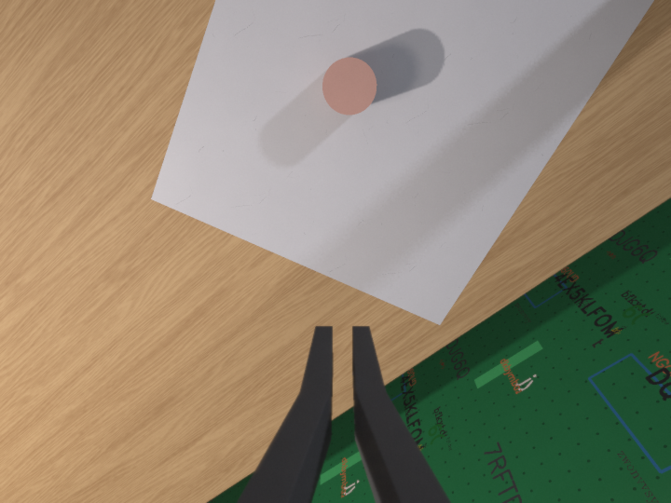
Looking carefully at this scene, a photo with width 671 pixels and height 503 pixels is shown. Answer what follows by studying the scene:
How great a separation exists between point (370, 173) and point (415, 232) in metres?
0.074

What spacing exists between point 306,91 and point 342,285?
0.193 meters

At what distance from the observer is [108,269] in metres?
0.472

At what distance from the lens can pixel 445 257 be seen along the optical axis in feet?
1.502

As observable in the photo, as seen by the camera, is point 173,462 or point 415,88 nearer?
point 415,88

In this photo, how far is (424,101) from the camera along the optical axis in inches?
15.80

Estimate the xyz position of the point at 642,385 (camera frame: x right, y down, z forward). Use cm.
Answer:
(38.3, 16.7, 56.8)

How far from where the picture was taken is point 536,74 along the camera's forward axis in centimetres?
39.0

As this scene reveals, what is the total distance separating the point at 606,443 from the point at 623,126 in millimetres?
376

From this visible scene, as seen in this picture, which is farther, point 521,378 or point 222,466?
point 521,378

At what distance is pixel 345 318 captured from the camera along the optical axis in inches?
19.21

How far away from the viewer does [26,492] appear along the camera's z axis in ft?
1.974

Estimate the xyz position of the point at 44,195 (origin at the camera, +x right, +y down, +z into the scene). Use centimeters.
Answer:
(-28.3, -5.5, 44.3)

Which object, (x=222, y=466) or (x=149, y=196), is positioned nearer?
(x=149, y=196)

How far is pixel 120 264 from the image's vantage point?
47.0cm

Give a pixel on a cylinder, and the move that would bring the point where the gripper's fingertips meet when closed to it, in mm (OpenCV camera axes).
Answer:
(349, 86), offset (10, -157, 239)

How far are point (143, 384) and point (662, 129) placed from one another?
59.0 cm

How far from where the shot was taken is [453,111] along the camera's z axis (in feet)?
1.324
